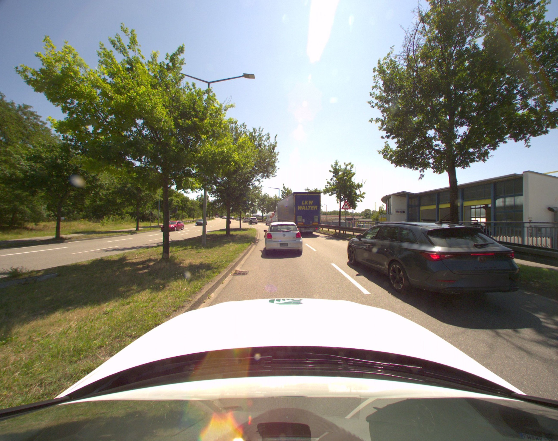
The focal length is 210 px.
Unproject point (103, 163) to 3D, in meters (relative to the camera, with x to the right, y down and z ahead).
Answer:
(-4.89, -1.48, 5.67)

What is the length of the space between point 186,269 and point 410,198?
33601 millimetres

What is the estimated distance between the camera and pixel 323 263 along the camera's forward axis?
7118mm

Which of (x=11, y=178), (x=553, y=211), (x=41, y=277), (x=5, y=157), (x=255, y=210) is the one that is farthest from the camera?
(x=255, y=210)

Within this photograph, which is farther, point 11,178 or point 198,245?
point 11,178

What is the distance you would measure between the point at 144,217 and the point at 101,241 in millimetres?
34666

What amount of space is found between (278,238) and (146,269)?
4.71m

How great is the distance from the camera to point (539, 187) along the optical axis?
1717cm

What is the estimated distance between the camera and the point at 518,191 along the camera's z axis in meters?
17.9

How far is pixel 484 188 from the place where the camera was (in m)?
20.5

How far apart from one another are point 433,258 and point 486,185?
24498 millimetres

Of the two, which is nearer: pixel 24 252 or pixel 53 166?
pixel 24 252

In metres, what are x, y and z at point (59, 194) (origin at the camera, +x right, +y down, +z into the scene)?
(-18.79, -2.02, 17.58)

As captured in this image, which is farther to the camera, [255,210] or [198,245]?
[255,210]

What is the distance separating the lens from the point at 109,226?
30.8 metres

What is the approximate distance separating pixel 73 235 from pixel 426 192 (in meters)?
41.1

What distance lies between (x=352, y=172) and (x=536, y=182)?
578 inches

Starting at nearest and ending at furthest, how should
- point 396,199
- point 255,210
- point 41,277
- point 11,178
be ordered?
1. point 41,277
2. point 11,178
3. point 396,199
4. point 255,210

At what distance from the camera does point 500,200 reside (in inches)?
760

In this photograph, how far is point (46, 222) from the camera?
88.7 feet

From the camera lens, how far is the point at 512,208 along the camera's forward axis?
18.2m

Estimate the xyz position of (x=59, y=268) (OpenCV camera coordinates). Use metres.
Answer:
(-6.77, 1.47, 6.34)

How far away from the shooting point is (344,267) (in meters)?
6.60
